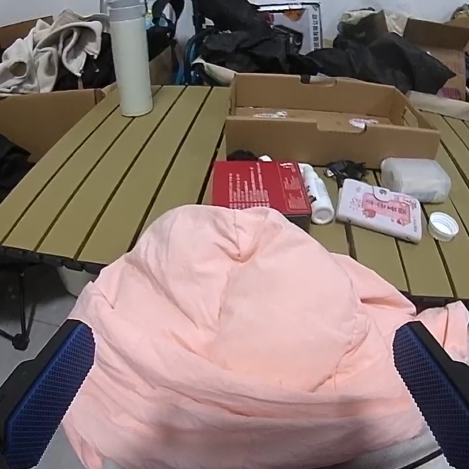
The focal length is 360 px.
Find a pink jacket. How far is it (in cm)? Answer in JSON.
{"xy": [239, 344], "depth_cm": 21.8}
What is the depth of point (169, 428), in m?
0.199
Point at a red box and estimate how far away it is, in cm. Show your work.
Location: (261, 193)
Opposite edges: (213, 173), (307, 198)
Size in pixels = √((307 - 213)² + (198 - 173)²) = 97 px
Actual size ≈ 11.2 cm
Depth = focal length × actual size / size in pixels = 360 × 11.2 / 97 = 41.6 cm
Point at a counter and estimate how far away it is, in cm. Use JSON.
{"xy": [130, 177], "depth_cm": 46.8}
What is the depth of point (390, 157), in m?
0.463
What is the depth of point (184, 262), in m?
0.262
